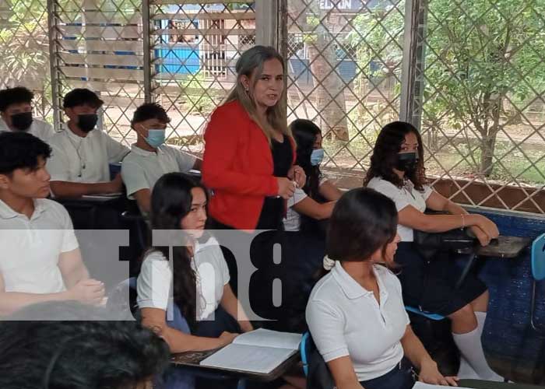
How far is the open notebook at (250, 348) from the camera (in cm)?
179.0
